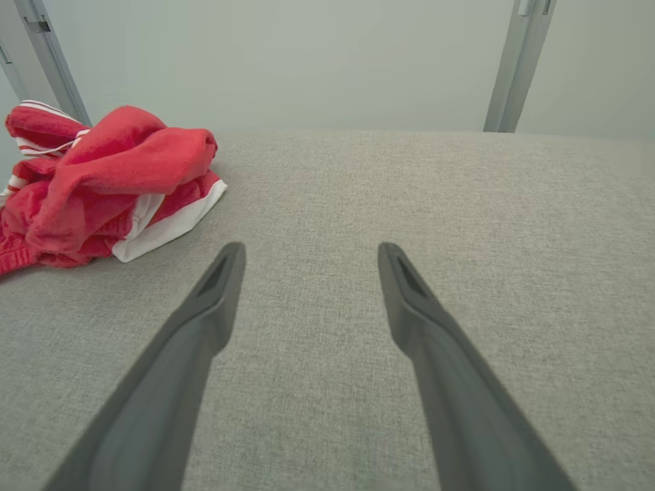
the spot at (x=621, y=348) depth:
7.3 in
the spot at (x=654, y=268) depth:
8.9 in
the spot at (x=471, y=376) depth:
2.5 in
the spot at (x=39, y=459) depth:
6.0 in
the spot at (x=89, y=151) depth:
7.1 in
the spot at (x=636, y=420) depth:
6.4 in
